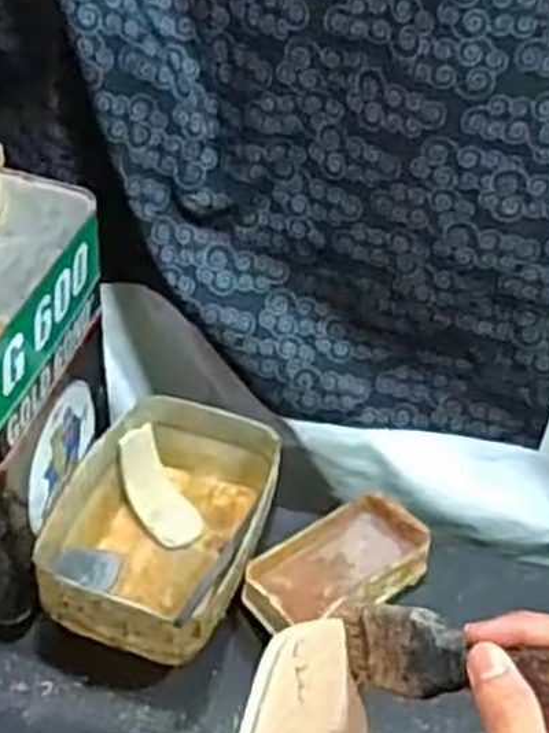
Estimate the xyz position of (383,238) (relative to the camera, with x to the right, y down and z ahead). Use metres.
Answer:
(0.084, -0.098, 0.747)

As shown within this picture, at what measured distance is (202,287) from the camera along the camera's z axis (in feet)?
2.632

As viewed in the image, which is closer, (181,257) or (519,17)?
(519,17)

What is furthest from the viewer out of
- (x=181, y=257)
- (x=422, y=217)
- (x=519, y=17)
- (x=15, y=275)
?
(x=181, y=257)

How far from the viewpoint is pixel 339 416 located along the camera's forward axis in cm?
84.0

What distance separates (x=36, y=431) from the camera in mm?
571

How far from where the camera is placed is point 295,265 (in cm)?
80.5

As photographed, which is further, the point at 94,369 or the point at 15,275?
the point at 94,369

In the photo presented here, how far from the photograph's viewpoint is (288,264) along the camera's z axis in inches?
31.73

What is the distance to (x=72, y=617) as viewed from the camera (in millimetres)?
589

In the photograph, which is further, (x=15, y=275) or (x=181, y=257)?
(x=181, y=257)

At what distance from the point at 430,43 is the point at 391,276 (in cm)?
19.1

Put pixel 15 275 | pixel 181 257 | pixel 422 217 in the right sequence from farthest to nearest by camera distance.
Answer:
pixel 181 257, pixel 422 217, pixel 15 275

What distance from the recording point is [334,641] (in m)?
0.444

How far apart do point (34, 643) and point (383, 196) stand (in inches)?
15.94

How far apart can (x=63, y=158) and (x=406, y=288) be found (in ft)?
0.979

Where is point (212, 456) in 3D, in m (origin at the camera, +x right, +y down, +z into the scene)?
(-0.048, 0.069, 0.736)

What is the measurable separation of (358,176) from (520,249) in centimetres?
13.1

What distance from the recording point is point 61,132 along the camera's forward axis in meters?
0.781

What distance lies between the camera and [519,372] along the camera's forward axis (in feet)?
2.600

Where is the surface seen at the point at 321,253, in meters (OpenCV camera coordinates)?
(0.038, -0.091, 0.787)

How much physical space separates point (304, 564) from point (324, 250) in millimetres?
260

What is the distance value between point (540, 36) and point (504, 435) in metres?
0.354
